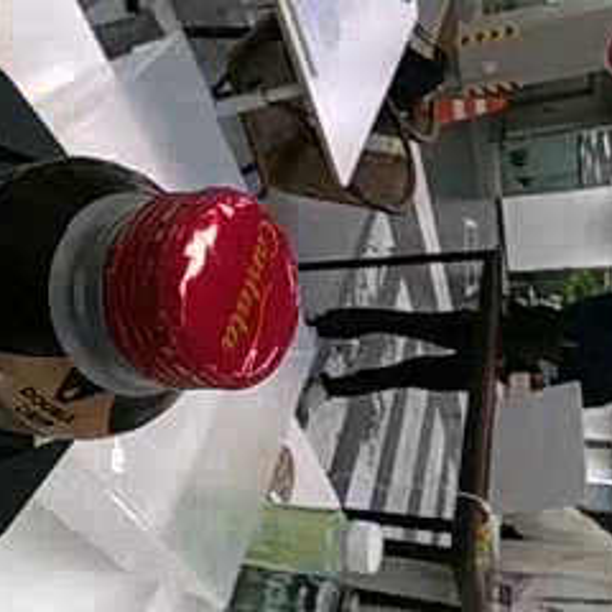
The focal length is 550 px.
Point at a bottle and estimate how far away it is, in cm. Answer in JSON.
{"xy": [309, 541], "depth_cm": 45.3}
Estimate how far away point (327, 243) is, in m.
3.19
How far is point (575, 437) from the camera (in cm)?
130.2
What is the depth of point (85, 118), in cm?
30.7
